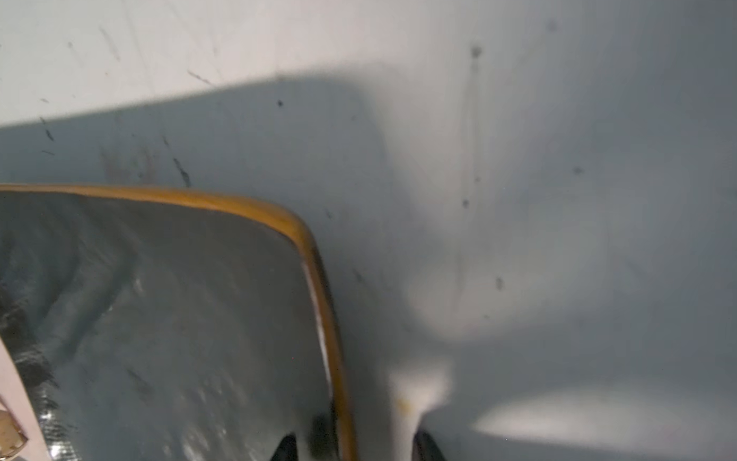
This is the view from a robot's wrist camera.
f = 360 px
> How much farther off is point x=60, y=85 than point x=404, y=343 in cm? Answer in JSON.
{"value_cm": 2.9}
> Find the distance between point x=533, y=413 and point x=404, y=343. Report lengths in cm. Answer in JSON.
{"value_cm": 3.1}
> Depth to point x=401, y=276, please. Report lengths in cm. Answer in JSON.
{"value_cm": 8.3}
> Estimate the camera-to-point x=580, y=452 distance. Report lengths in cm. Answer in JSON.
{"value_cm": 7.8}
